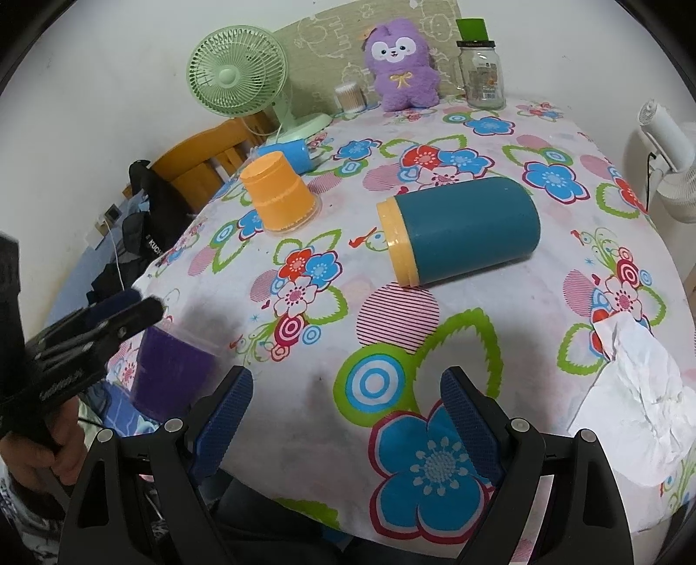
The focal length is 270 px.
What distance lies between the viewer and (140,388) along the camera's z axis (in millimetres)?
151

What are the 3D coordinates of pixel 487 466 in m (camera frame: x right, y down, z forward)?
(0.044, 0.053, 0.063)

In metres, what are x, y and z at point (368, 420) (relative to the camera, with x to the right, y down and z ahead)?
(0.013, 0.074, 0.147)

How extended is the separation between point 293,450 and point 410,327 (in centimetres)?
11.2

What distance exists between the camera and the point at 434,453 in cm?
12.3

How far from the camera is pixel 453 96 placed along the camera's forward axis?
1.404 feet

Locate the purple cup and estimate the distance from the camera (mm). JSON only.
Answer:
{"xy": [172, 373], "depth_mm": 170}

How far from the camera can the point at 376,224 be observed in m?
0.25

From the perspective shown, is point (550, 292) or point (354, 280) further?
point (354, 280)

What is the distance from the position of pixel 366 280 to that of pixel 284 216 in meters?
0.13

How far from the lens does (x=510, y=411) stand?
120 millimetres

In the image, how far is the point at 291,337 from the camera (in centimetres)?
20.4

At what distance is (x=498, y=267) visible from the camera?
6.85 inches

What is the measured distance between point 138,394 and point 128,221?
104.3cm

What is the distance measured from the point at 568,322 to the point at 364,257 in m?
0.17

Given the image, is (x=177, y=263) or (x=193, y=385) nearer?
(x=193, y=385)

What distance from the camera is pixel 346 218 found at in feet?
0.88

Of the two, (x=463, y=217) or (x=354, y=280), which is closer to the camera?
(x=463, y=217)
